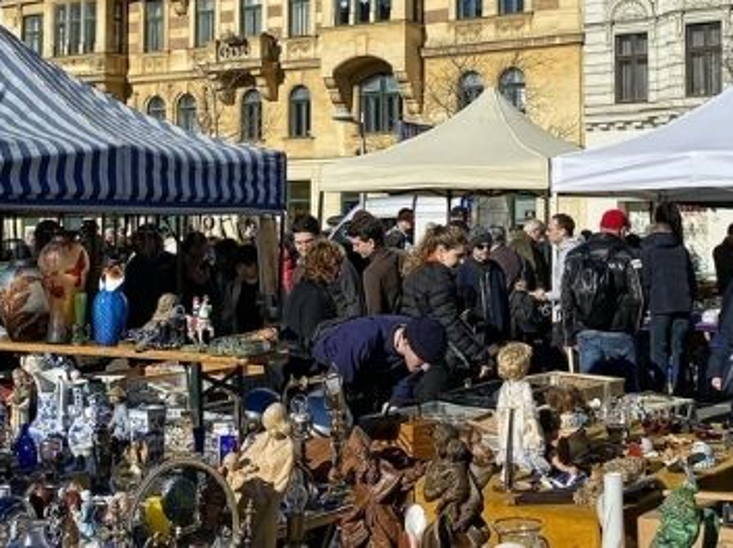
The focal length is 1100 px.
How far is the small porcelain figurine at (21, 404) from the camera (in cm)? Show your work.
Edges: (16, 367), (16, 439)
Real span ≈ 32.2 cm
Span in pixels = 439 - 367 = 72 px
Distance from the camera = focal length * real span / span in pixels = 1100 * 32.2 / 72 = 491.9 cm
